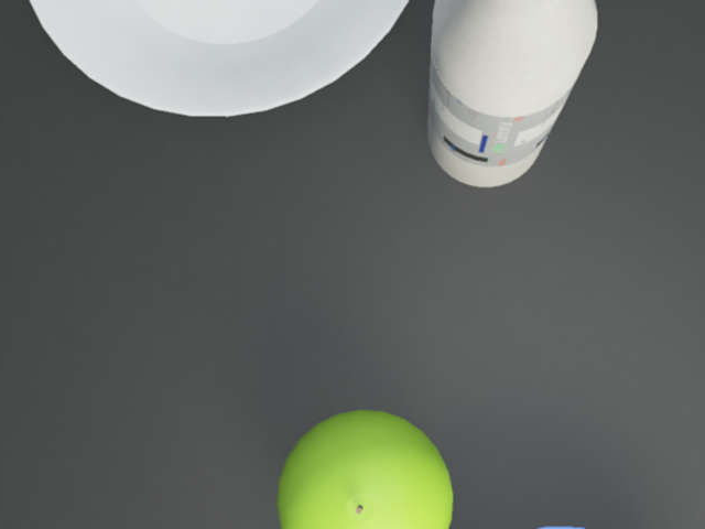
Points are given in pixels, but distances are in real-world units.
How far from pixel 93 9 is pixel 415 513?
12.12 inches

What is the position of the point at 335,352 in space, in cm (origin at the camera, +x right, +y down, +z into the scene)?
(-0.9, 4.4, 45.0)

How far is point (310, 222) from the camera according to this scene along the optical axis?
0.46 meters

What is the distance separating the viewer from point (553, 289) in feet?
1.47

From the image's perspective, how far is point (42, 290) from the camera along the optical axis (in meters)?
0.47

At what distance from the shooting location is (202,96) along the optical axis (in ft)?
1.49

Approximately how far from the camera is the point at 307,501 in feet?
1.23

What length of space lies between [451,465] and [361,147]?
0.17 m

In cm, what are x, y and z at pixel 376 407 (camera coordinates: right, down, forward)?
(1.2, 7.1, 44.4)

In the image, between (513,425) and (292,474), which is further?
(513,425)

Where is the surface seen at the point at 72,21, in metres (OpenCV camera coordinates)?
(-0.147, -0.127, 0.466)

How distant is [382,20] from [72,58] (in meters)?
0.16

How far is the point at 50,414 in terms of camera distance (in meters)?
0.46

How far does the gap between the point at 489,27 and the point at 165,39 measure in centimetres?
23.5

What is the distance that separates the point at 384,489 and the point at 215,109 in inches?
8.11

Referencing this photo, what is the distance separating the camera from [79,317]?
462 mm

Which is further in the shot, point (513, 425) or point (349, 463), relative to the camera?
point (513, 425)

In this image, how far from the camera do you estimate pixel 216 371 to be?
452 millimetres

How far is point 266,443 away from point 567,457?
0.490 feet

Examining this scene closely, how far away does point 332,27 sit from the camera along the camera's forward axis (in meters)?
0.46
